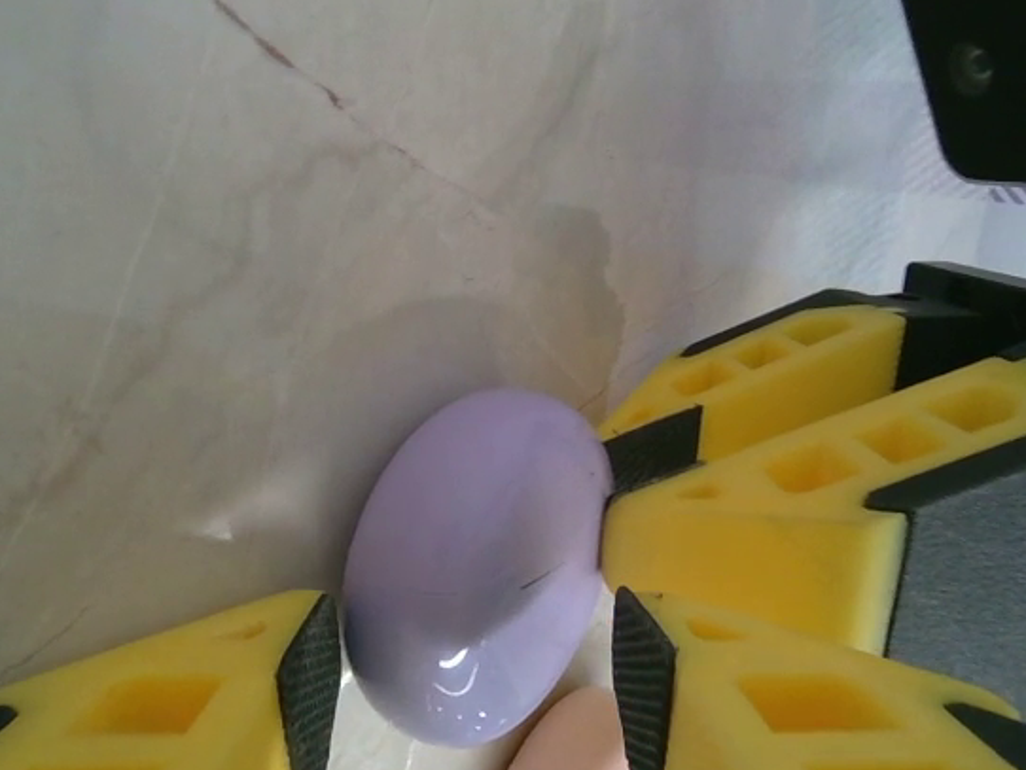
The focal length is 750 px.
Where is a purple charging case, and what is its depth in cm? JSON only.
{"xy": [470, 585], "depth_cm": 9.1}
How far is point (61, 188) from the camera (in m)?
0.062
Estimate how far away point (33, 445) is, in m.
0.065
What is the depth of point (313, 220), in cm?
8.3
